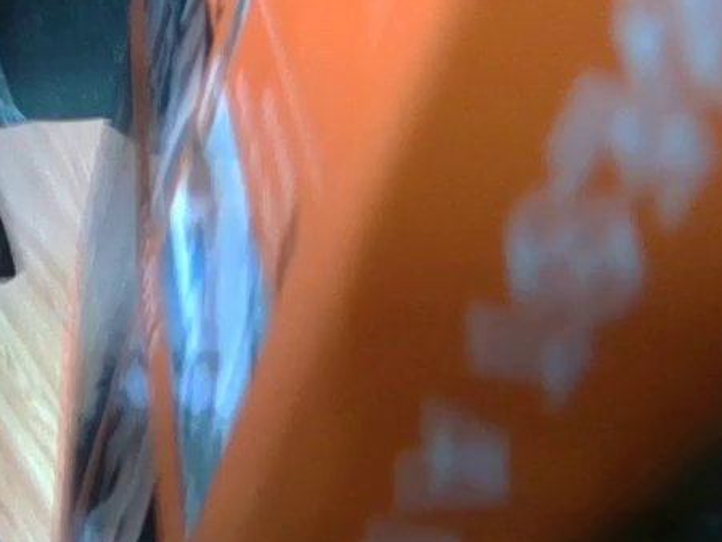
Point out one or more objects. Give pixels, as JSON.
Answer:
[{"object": "card", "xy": [570, 187]}]

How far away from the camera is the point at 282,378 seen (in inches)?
2.61

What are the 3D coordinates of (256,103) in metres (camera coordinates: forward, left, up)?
(0.080, 0.008, 0.013)

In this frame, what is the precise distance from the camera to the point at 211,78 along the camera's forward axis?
3.72 inches

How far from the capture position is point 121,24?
0.172 meters

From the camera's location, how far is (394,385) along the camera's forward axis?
0.216ft

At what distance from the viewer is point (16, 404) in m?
0.312

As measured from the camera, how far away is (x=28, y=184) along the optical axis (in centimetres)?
27.3

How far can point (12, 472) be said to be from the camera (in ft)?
1.079

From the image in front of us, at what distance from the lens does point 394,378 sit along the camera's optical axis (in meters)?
0.066
